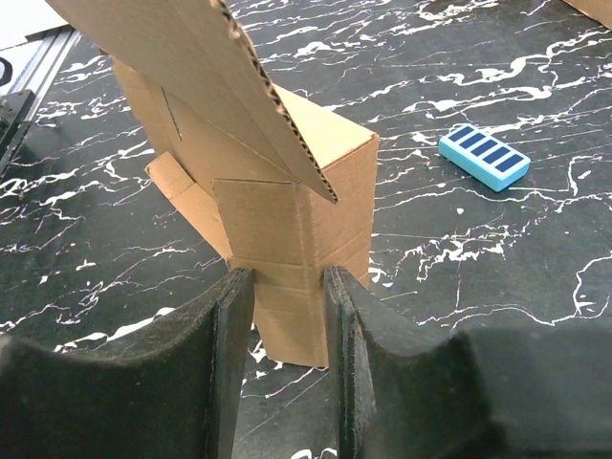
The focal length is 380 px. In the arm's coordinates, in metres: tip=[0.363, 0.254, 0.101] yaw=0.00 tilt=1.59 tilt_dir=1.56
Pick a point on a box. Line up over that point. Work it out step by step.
Box: pixel (269, 172)
Going straight down, the gripper lands at: (286, 275)
Offset right in the image ≈ 0.005 m (as if seen from straight overhead; perspective puts the point's pixel left of the landing spot)
Offset up in the image ≈ 0.005 m
Image right, in the arm's axes = (cos(yaw), sin(yaw)) = (cos(0.00), sin(0.00)) = (1.000, 0.000)
Image up, in the arm's axes = (-sin(yaw), cos(yaw)) = (0.000, 1.000)
Move = offset right × image right + offset up × image up = 0.005 × (1.000, 0.000) + 0.005 × (0.000, 1.000) = (0.005, 0.005) m
Target = tip + move = (0.363, 0.254) + (0.005, 0.005) = (0.368, 0.259) m
Length of the move = √(0.005² + 0.005²) = 0.007 m
Lined up before the move (within 0.02 m)? 0.007 < 0.02, so yes
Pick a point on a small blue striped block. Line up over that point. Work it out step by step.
Small blue striped block: pixel (493, 163)
Going straight down, the gripper lands at: (286, 275)
Offset right in the image ≈ 0.132 m
Offset up in the image ≈ 0.117 m
Image right, in the arm's axes = (cos(yaw), sin(yaw)) = (cos(0.00), sin(0.00)) = (1.000, 0.000)
Image up, in the arm's axes = (-sin(yaw), cos(yaw)) = (0.000, 1.000)
Move = offset right × image right + offset up × image up = 0.132 × (1.000, 0.000) + 0.117 × (0.000, 1.000) = (0.132, 0.117) m
Target = tip + move = (0.363, 0.254) + (0.132, 0.117) = (0.495, 0.371) m
Length of the move = √(0.132² + 0.117²) = 0.176 m
Lined up before the move (within 0.02 m)? 0.176 ≥ 0.02, so no
